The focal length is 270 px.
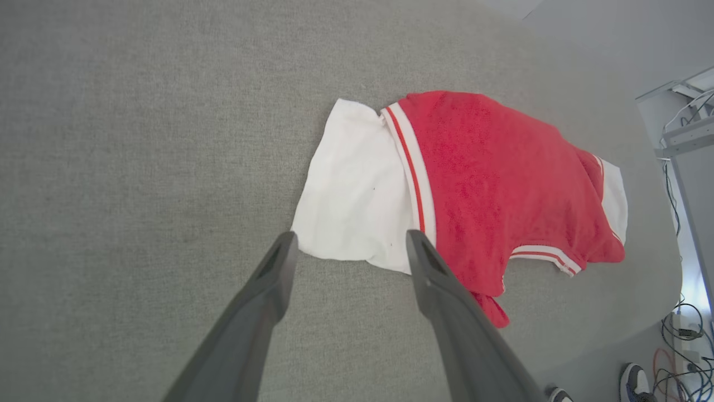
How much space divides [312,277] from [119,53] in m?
0.227

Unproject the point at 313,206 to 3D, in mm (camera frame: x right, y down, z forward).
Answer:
(-34, 11, 217)

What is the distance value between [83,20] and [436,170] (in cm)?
30.5

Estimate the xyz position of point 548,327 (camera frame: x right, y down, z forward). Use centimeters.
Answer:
(20.9, 14.7, 29.0)

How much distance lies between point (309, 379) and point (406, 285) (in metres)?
0.106

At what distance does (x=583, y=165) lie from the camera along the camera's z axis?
0.292 metres

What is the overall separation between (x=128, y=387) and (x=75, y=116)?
183mm

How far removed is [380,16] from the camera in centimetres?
30.2

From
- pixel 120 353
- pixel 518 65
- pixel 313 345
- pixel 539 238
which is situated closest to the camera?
pixel 120 353

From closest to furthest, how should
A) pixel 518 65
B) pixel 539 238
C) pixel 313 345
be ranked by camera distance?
pixel 313 345 < pixel 539 238 < pixel 518 65

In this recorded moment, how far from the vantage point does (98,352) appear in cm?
15.7

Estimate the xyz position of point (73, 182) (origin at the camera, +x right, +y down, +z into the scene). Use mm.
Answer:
(-186, -6, 173)

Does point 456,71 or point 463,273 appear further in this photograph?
point 456,71

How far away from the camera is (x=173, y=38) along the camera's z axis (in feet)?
0.715

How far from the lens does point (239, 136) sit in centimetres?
21.4

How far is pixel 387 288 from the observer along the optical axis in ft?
0.764

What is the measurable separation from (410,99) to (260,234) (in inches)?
7.16

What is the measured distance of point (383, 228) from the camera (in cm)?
23.0

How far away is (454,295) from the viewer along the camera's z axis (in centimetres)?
7.4

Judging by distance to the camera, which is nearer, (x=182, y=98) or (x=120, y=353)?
(x=120, y=353)

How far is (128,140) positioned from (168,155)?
0.029 metres

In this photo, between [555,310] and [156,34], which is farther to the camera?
[555,310]

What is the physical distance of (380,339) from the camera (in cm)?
22.7
